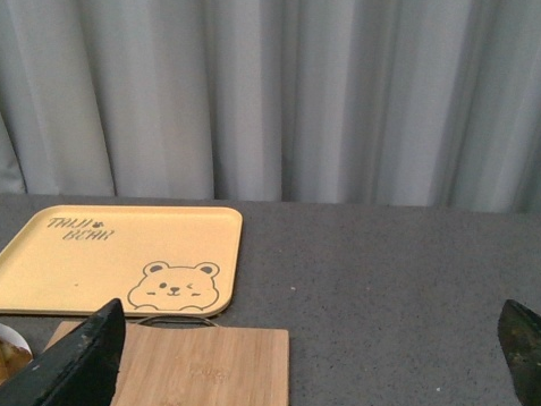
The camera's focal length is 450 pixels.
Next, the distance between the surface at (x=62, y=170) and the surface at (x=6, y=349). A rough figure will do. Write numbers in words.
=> fifteen inches
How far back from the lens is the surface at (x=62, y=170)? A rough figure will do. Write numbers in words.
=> twenty-eight inches
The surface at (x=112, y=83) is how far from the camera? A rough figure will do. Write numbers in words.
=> twenty-six inches
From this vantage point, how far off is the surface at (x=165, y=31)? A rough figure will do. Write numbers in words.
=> twenty-three inches
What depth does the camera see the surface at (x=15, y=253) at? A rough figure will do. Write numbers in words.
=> twenty-four inches
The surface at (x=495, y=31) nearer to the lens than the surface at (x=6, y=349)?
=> no
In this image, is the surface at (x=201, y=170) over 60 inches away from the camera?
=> no
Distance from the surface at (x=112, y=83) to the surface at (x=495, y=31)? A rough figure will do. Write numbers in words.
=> twenty-two inches
